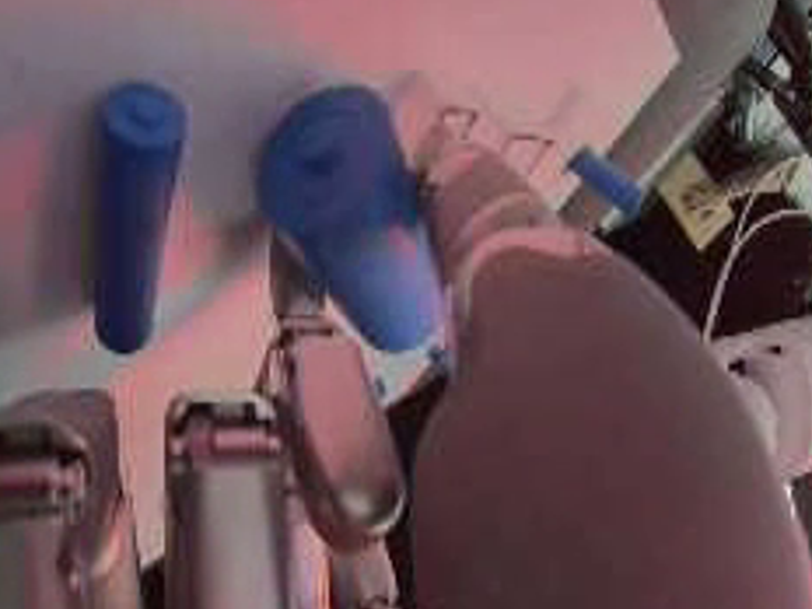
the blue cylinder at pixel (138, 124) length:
1.8 inches
